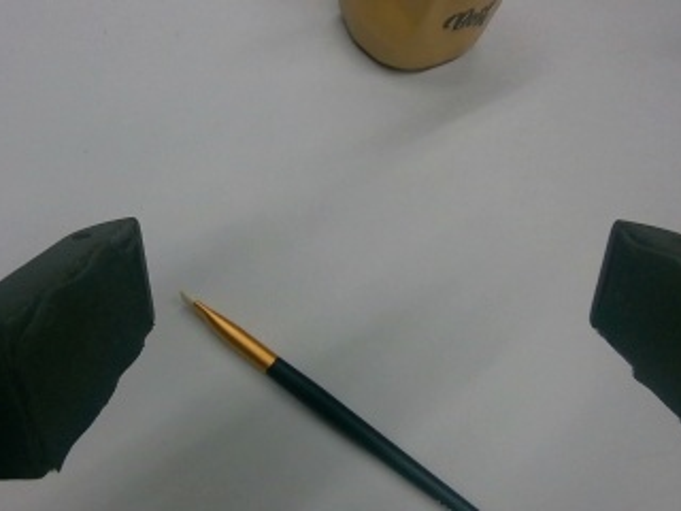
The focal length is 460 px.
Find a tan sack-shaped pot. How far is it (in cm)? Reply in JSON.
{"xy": [418, 30], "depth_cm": 21.8}
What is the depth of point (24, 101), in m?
0.195
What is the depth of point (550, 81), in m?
0.265
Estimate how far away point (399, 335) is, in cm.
17.9
